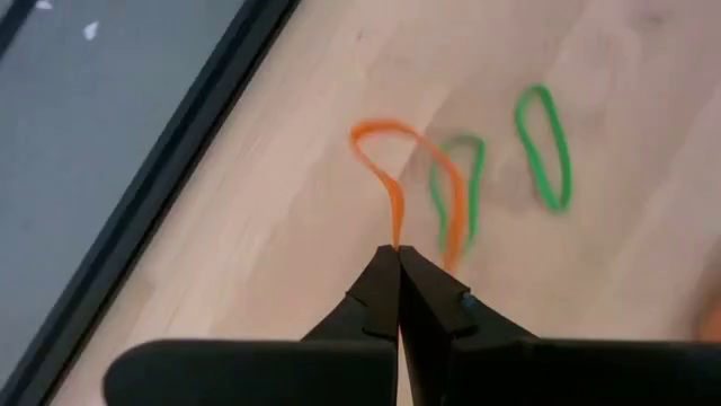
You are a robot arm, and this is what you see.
(1) How far does the spot at pixel x=230, y=142 lie from the point of view of this shot?
Solution: 23.0 cm.
(2) distance from camera to the spot at pixel x=194, y=71?
Solution: 22.9 cm.
(3) From the viewpoint of this shot, is the spot at pixel x=128, y=65 under 60 cm away?
Solution: Yes.
(4) is the camera less than 45 cm away from the spot at pixel x=501, y=208
Solution: Yes.
(5) how far is it the spot at pixel x=125, y=147 to the spot at pixel x=251, y=179
Solution: 8.4 cm.
(6) From where this photo was taken, how far away is the spot at pixel x=125, y=147?
Solution: 23.1 cm.
